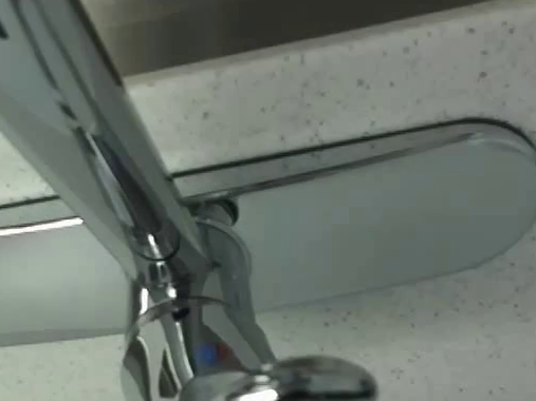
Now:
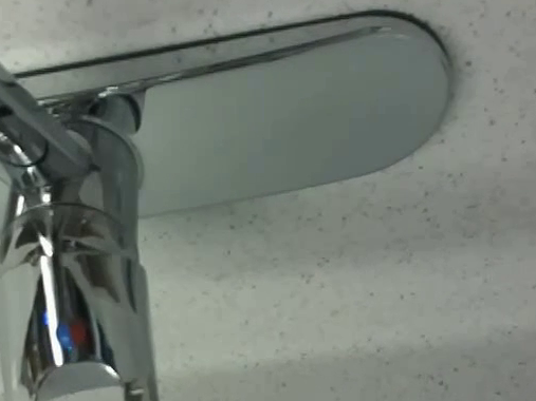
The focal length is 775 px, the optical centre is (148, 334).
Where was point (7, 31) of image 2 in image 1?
hidden
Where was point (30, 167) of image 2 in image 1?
[160, 261]
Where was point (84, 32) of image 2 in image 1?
[198, 142]
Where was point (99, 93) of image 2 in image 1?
[207, 197]
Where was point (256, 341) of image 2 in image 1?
out of view
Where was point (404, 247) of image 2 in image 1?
[494, 342]
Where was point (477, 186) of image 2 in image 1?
out of view
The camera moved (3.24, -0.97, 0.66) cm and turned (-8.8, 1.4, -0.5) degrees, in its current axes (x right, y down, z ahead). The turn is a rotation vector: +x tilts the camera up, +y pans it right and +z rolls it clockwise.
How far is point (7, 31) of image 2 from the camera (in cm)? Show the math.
Match in image 1: hidden, so can't triangulate
Depth ≈ 25.1 cm
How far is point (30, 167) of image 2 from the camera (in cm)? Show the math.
Match in image 1: (160, 261)
Lens distortion: small
Without the rotation = (160, 261) rotated by (8.8, -1.4, 0.5) degrees = (142, 138)
Shift in x = 142 − 30 = 112 px
Pixels from centre = 142 − 148 = -6 px
Depth = (focal length × move right − pixels from centre × move ahead) ÷ shift = (775 × 3.24 − (-6) × 0.66) ÷ 112 = (2511 − (-3.96)) ÷ 112 = 2514.96 ÷ 112 = 22.5 cm
